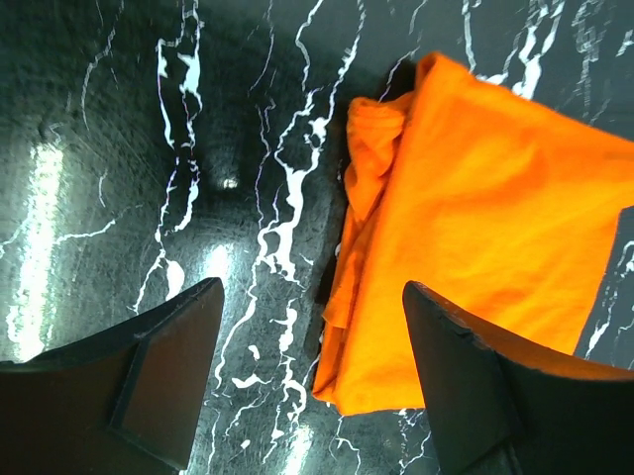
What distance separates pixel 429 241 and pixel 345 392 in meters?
0.101

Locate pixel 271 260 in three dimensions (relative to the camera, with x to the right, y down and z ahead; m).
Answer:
(-0.026, 0.011, 0.213)

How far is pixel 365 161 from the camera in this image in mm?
195

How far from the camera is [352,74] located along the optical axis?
0.645ft

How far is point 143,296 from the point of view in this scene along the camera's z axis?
0.635 feet

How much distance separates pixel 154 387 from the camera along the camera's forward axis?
0.088m

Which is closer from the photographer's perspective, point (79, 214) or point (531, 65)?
point (79, 214)

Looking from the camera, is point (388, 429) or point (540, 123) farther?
point (388, 429)

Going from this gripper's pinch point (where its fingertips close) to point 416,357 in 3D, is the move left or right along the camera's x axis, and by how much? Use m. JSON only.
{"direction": "right", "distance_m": 0.036}

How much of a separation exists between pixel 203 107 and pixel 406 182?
0.104m

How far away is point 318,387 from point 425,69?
7.62 inches

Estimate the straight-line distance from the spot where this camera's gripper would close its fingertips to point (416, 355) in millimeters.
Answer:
44

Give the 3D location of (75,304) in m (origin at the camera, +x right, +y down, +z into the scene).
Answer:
(-0.116, 0.030, 0.183)

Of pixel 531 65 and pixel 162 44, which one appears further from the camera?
pixel 531 65

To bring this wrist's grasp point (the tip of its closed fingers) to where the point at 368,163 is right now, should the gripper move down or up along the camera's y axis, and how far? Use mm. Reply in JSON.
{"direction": "up", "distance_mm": 58}

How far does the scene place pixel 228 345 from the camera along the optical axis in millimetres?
219

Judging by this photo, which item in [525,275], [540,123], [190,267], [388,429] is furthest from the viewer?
[388,429]

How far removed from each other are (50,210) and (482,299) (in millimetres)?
237

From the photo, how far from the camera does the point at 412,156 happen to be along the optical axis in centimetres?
19.3

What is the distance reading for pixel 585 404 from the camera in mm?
51

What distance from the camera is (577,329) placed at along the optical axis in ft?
0.915

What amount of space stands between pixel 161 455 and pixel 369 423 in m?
0.217

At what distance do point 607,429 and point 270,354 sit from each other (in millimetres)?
197

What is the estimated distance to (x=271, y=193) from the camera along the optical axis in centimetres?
20.1

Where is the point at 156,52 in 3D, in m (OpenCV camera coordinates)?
(-0.070, -0.081, 0.164)

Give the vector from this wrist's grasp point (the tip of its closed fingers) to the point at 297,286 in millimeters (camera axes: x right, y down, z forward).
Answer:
(-10, 7, 74)

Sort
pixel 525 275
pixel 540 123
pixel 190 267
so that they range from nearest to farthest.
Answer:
pixel 190 267
pixel 540 123
pixel 525 275
